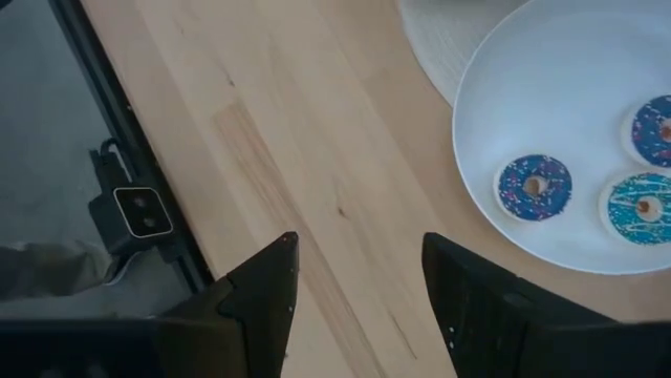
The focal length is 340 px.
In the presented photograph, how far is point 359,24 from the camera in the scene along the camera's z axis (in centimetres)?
27.6

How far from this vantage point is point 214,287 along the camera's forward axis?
6.8 centimetres

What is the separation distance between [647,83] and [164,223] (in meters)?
0.38

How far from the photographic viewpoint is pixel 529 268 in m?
0.25

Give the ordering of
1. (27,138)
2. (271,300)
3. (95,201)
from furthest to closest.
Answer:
(27,138), (95,201), (271,300)

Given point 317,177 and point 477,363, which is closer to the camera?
point 477,363

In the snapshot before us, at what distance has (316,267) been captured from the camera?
27.9 cm

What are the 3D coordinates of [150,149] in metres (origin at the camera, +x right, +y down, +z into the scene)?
(-0.169, -0.035, 0.309)

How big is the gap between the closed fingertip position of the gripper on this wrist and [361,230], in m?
0.17

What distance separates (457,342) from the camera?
0.259ft

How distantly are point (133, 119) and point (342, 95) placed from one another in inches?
7.72

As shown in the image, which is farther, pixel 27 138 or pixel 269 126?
pixel 27 138

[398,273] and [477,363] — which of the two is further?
[398,273]

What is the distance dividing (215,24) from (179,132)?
10.1cm

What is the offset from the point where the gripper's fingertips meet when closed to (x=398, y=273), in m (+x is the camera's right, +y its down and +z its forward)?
(0.040, 0.049, 0.158)

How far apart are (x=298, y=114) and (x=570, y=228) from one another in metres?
0.22

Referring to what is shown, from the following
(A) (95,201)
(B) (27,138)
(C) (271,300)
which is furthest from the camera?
(B) (27,138)

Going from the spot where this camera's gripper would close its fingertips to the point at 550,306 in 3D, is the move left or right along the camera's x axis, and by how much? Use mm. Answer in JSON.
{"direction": "right", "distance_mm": 26}

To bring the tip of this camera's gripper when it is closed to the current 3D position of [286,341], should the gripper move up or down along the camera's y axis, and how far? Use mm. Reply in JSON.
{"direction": "down", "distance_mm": 19}

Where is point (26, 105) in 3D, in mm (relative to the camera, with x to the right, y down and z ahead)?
(-1096, -294, 1194)

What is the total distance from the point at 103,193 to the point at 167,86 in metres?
0.11

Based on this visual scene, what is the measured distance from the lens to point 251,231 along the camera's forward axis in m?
0.29

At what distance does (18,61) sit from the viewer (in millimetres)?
1216

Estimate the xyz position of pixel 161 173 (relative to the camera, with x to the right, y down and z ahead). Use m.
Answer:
(-0.156, -0.013, 0.305)

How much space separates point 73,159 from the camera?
1.17m

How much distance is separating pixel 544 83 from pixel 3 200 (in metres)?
1.70

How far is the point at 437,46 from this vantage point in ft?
0.87
